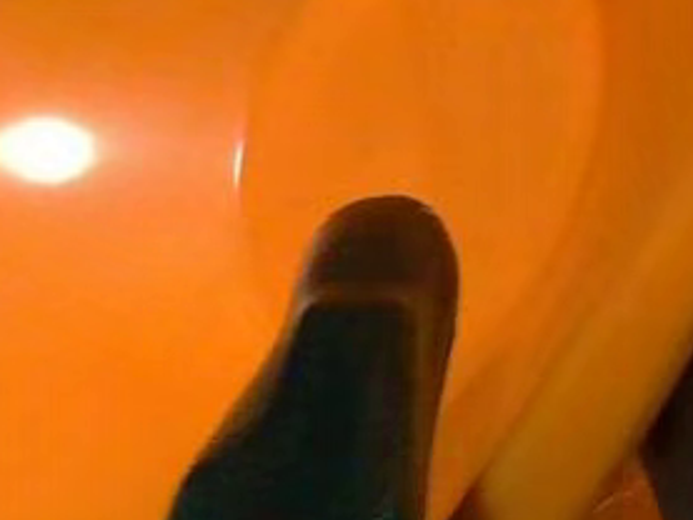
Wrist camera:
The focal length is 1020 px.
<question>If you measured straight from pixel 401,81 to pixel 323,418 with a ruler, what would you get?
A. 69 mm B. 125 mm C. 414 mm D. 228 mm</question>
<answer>B</answer>
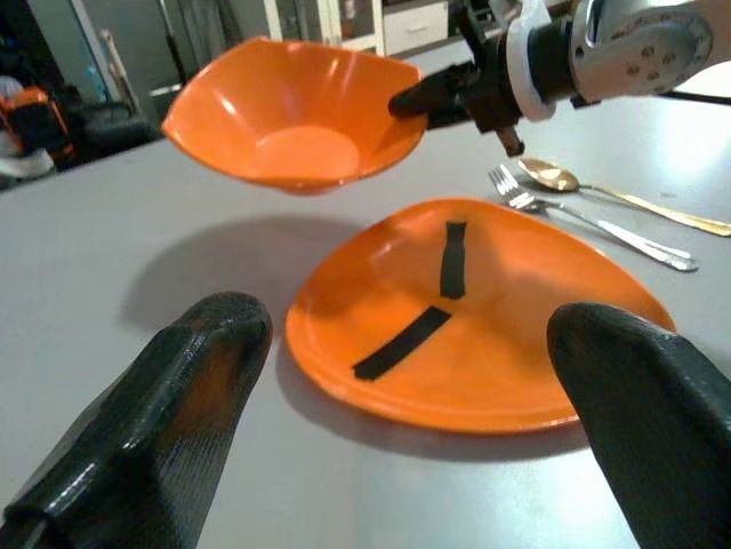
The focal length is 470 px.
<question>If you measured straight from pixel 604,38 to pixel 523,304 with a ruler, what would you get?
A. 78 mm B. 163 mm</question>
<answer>B</answer>
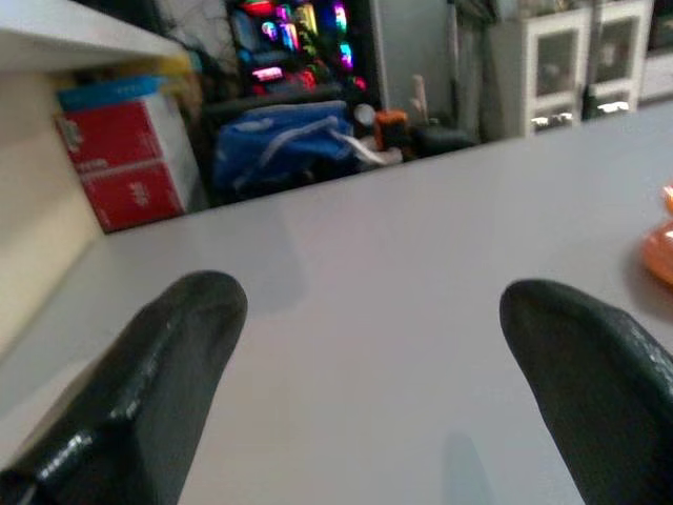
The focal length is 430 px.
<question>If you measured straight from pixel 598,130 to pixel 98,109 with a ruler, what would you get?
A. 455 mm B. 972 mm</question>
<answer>B</answer>
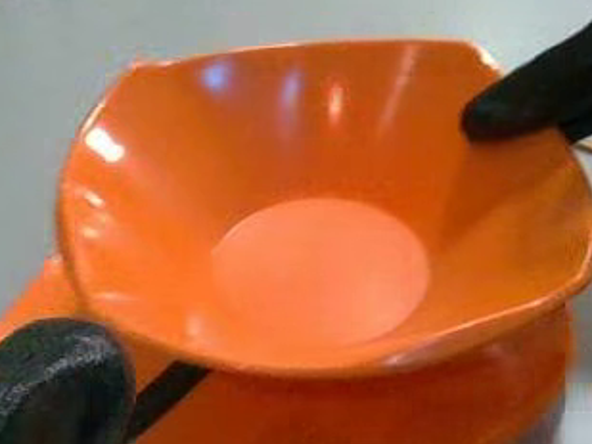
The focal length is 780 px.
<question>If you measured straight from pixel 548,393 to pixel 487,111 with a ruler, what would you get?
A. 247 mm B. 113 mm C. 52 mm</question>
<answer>B</answer>
